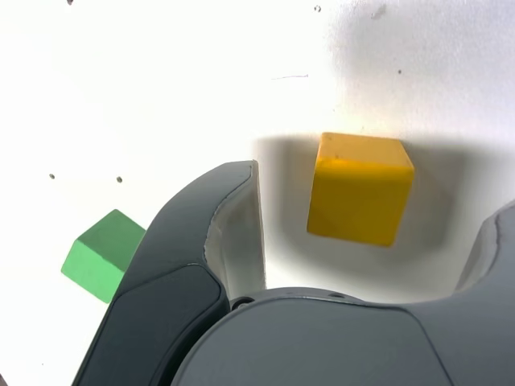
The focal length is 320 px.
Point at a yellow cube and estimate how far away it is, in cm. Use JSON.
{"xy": [360, 189], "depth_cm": 13.6}
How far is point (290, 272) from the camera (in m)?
0.22
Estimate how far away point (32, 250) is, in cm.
27.6
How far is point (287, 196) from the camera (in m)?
0.19
